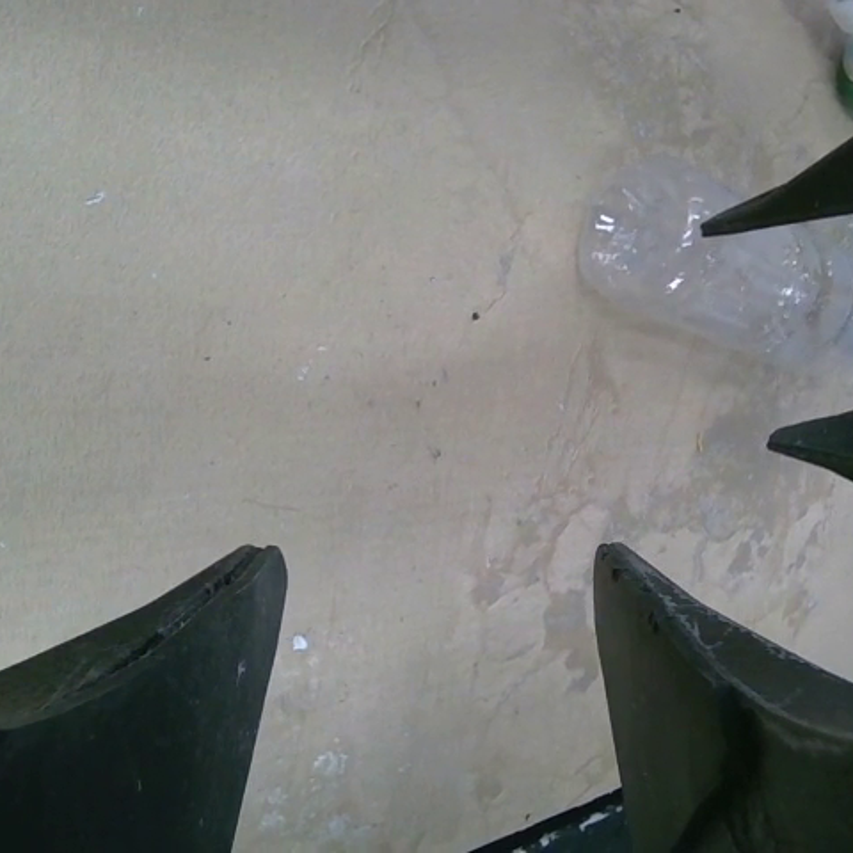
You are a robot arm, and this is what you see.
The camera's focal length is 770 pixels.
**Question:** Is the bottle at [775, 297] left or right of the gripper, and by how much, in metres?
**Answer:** Right: 0.162 metres.

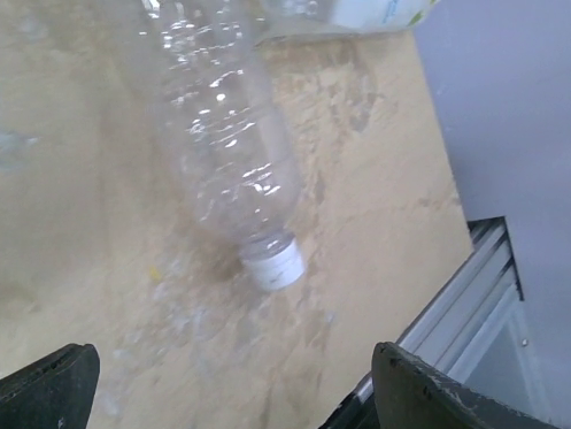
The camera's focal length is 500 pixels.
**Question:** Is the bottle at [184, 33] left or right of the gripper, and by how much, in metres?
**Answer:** Left: 0.026 metres.

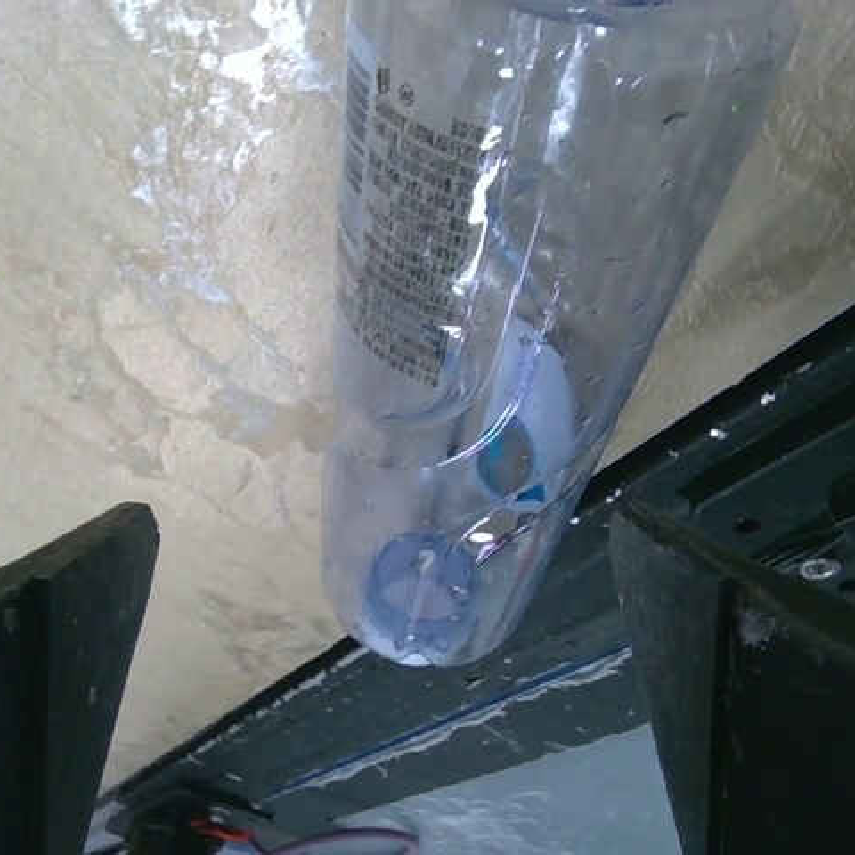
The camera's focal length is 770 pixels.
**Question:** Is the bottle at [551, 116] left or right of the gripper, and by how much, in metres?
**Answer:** Right: 0.019 metres.

